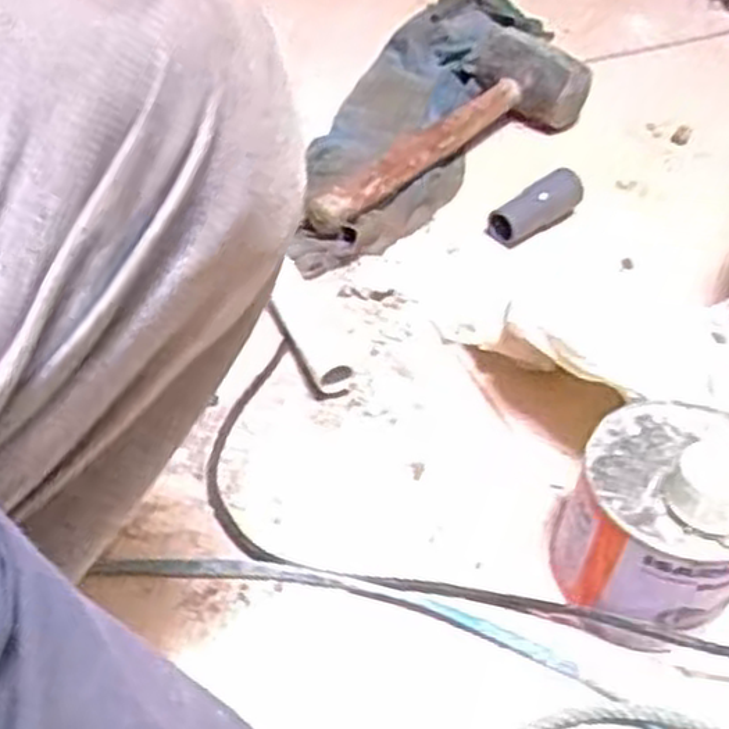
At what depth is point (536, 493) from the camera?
2.004ft

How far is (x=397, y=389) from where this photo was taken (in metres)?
0.66

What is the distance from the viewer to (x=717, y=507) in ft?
1.58

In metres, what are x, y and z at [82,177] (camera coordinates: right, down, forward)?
(-0.064, -0.043, 0.228)

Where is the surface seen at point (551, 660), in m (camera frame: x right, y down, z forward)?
(0.098, 0.155, 0.526)

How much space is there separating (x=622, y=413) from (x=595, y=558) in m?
0.08

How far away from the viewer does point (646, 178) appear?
86.9 cm

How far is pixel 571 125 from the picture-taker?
0.89m

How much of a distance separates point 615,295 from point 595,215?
0.10m

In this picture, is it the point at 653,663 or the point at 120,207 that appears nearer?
the point at 120,207

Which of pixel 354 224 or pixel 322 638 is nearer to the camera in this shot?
pixel 322 638

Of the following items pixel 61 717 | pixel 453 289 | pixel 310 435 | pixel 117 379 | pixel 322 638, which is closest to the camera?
pixel 61 717

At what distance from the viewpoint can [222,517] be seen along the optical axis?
1.903 feet

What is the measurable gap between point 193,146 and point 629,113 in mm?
757

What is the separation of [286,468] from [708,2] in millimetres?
801

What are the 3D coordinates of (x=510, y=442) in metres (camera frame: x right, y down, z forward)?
(0.092, 0.049, 0.640)

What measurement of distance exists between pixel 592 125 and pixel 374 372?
369 millimetres

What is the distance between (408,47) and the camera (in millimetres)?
940

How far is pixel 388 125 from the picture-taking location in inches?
33.69

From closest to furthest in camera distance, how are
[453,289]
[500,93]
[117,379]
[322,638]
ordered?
1. [117,379]
2. [322,638]
3. [453,289]
4. [500,93]

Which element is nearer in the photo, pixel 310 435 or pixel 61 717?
pixel 61 717

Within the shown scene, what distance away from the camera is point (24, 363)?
0.795 ft

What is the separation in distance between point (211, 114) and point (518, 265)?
547mm
